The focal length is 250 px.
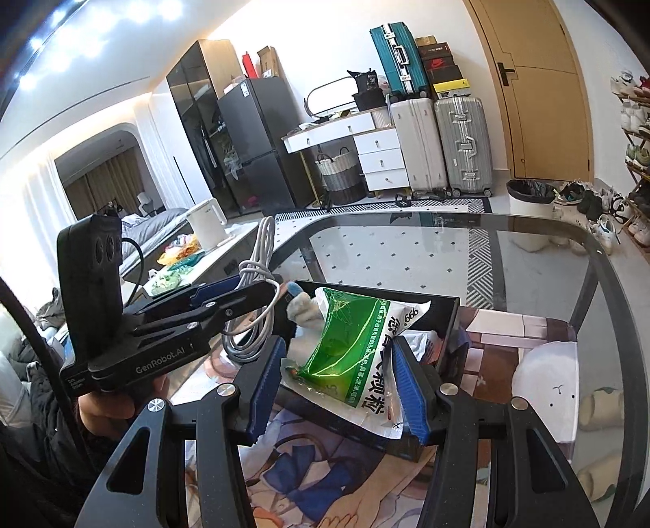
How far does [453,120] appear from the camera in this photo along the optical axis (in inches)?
49.91

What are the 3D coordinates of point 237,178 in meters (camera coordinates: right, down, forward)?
(-1.118, -1.161, 2.476)

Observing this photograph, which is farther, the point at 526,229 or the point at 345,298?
the point at 526,229

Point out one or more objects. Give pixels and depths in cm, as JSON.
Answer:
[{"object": "kettle", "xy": [204, 227], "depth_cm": 104.8}, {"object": "printed mat", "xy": [508, 337], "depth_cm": 21.3}]

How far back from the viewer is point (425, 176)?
1650 mm

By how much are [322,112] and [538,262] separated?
7.560 ft

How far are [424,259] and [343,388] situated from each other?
33.9cm

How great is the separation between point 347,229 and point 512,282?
1.217ft

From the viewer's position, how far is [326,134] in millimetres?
1755

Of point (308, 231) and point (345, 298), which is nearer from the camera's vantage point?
point (345, 298)

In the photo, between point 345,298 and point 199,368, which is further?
point 199,368

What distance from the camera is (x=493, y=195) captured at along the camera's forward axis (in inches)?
58.17

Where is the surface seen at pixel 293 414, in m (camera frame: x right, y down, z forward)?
(-0.043, 0.133, 0.222)

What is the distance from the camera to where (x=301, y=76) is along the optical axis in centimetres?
180.2

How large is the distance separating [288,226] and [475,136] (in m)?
1.669

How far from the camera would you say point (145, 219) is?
2.184m

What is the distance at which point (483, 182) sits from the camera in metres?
1.443

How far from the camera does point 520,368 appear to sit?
0.181 meters
